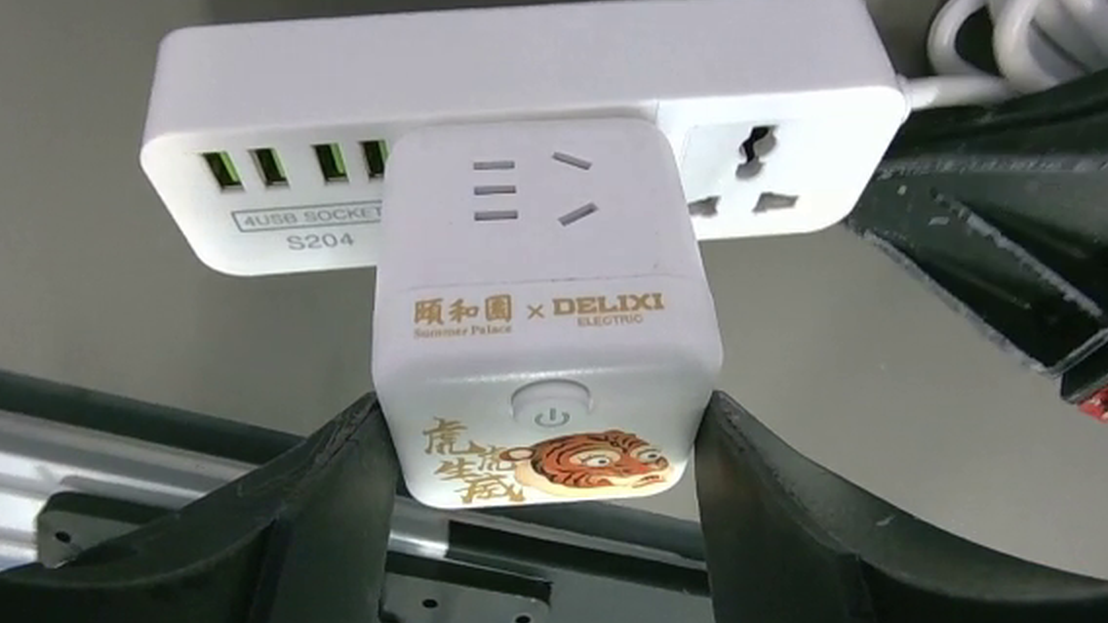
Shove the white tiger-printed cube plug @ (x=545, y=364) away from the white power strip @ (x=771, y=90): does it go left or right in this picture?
left
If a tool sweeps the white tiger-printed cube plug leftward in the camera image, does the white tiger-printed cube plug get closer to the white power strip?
no
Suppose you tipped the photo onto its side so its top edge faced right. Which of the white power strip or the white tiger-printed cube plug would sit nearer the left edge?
the white tiger-printed cube plug
